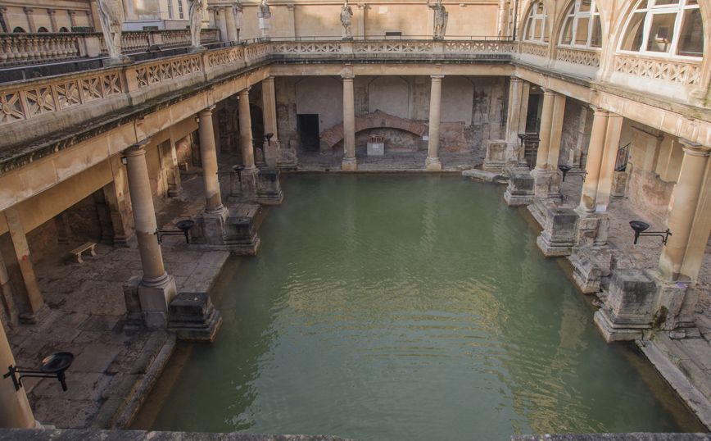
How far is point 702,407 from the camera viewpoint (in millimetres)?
7930

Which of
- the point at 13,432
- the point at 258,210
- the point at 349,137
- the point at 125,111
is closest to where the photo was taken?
the point at 13,432

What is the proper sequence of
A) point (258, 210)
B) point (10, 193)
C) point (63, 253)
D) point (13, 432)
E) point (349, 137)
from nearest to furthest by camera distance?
point (13, 432) → point (10, 193) → point (63, 253) → point (258, 210) → point (349, 137)

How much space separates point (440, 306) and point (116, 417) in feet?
21.7

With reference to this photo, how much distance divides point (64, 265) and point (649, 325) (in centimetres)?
1369

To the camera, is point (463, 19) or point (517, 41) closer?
point (517, 41)

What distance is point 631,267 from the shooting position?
40.1 feet

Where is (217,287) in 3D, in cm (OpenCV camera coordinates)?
(-336, 163, 1210)

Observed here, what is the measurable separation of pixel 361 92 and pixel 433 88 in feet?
14.9

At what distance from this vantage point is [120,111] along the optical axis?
8133 millimetres

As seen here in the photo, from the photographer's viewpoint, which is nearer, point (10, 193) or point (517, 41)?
point (10, 193)

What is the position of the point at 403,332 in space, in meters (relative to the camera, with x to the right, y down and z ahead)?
(0.97, 2.27, 10.10)

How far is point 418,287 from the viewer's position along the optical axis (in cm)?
1188

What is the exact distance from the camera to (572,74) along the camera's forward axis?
45.4 feet

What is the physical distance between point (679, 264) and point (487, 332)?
12.7 ft

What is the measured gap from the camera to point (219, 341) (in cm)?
1007

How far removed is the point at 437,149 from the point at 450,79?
438 centimetres

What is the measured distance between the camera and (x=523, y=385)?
873 centimetres

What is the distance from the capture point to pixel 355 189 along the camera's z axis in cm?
1928

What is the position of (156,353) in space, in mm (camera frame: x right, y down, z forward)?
(-3736, 2493, 9305)

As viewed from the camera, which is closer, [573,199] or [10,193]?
[10,193]

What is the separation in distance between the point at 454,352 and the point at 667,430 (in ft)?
11.6

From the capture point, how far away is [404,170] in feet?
70.0
